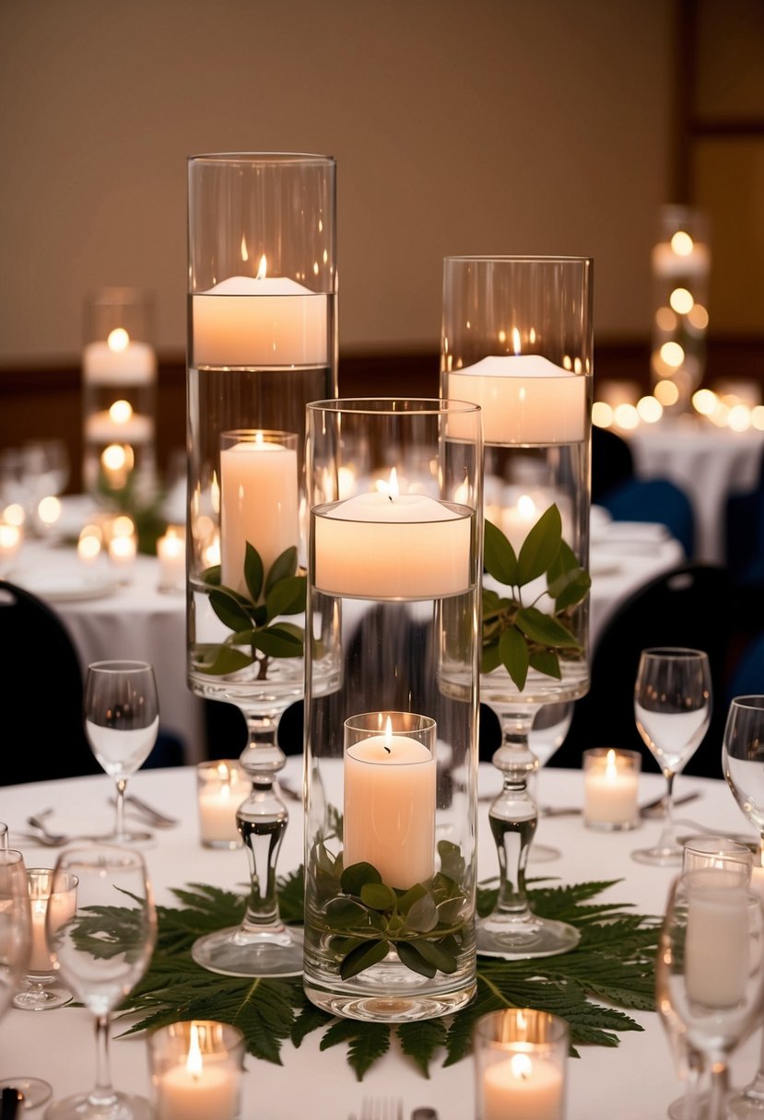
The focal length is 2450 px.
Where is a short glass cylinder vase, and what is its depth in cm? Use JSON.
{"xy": [393, 708], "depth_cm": 161.5}
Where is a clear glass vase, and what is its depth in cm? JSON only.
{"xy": [524, 530], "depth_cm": 179.2}
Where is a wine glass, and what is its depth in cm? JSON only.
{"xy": [670, 727], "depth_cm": 195.5}
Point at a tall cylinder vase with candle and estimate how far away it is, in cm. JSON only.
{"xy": [253, 478], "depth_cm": 174.4}
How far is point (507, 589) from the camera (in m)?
1.774
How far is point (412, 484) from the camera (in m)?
1.630
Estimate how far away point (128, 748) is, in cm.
189.7
